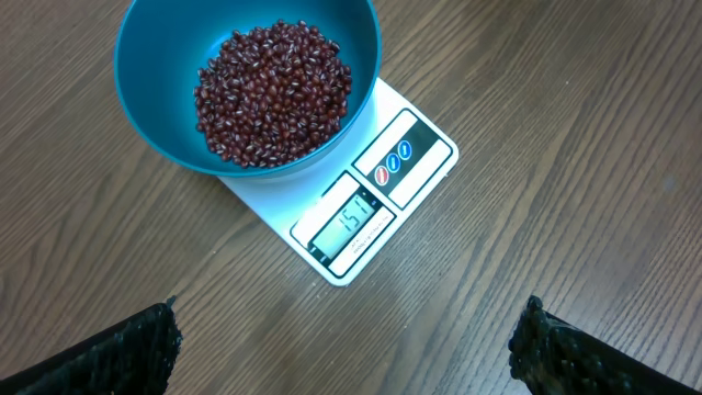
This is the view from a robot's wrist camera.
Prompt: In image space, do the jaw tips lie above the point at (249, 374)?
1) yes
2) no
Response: 1)

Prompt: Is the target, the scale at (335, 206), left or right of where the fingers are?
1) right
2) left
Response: 2)

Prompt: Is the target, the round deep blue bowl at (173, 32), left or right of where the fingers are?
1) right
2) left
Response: 2)

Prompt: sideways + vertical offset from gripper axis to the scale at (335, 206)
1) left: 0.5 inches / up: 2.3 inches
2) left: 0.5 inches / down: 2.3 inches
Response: 2)

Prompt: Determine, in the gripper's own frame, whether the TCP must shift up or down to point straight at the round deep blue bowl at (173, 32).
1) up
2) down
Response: 1)

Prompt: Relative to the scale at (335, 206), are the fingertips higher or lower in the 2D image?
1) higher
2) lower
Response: 2)

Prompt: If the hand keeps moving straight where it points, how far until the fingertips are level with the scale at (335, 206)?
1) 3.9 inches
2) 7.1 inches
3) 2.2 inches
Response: 2)

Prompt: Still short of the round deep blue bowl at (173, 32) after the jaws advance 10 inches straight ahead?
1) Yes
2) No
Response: 2)

